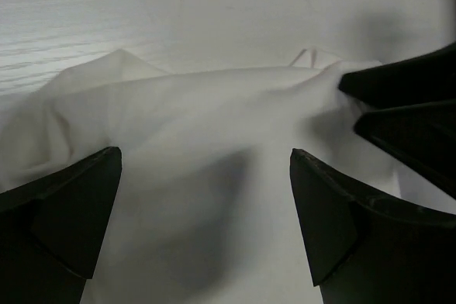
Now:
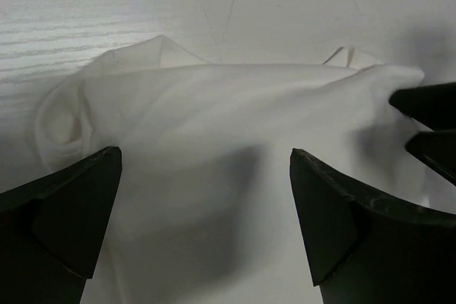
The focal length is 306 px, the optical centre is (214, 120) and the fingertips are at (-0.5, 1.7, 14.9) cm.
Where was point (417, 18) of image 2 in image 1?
[371, 12]
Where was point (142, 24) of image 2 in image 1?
[86, 36]
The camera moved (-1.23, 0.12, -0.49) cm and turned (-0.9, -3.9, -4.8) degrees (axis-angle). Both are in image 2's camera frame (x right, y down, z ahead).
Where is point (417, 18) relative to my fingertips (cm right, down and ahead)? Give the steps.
Same point in image 1: (371, 12)
Lens distortion: small
Without the rotation = (371, 12) rotated by (0.9, 3.9, 4.8) degrees = (409, 17)
Parallax in x = 409 − 417 = -8 px, too small to triangulate
Depth by eye ≈ 26.4 cm
Right of the camera ≈ 17.8 cm
Down from the camera ≈ -9.0 cm
Offset = (right, down, depth) − fingertips = (17.8, -9.0, 26.4) − (-0.5, 1.7, 14.9) = (18.3, -10.7, 11.5) cm
Between the fingers? no
